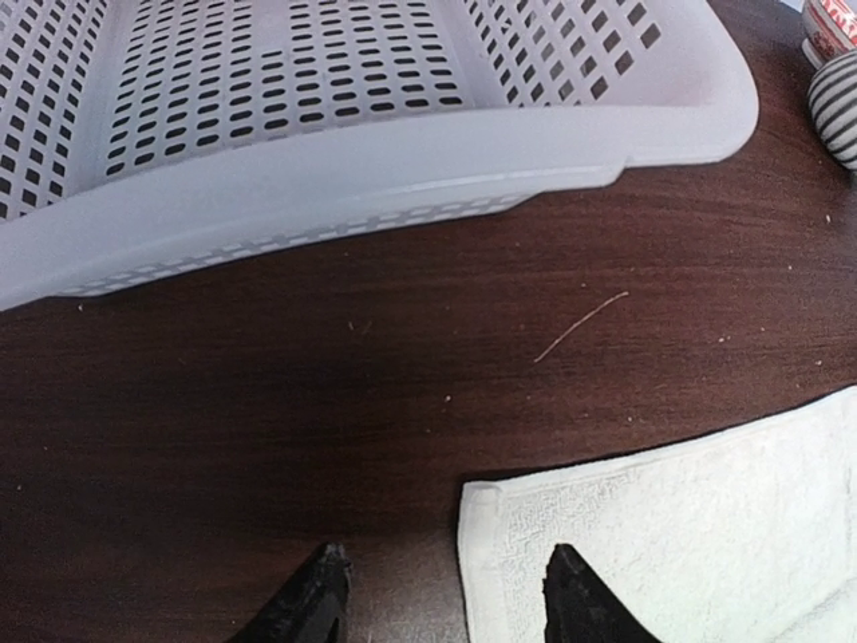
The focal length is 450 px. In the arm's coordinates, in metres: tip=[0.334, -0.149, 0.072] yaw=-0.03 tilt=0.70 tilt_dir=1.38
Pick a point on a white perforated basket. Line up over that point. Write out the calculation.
White perforated basket: pixel (182, 134)
Going straight down, the gripper lands at: (420, 525)
Offset right in the image ≈ -0.113 m
Offset up in the image ≈ 0.156 m
Image right, in the arm's axes = (cos(yaw), sin(yaw)) = (cos(-0.03), sin(-0.03)) = (1.000, -0.030)
Image up, in the arm's axes = (-sin(yaw), cos(yaw)) = (0.030, 1.000)
Move = offset right × image right + offset up × image up = -0.113 × (1.000, -0.030) + 0.156 × (0.030, 1.000) = (-0.108, 0.159) m
Goal = tip + move = (0.334, -0.149) + (-0.108, 0.159) = (0.226, 0.010) m
Length of the move = √((-0.108)² + 0.159²) = 0.192 m
Lined up to begin with (within 0.02 m)? 0.192 ≥ 0.02, so no
